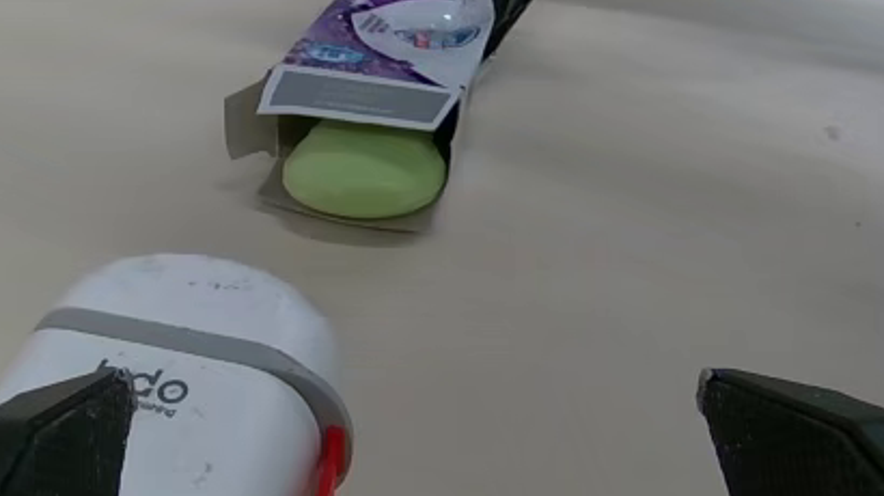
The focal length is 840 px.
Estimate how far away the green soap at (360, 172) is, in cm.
27.7
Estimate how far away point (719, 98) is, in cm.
35.2
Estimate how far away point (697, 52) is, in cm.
38.4
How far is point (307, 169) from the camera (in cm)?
27.3
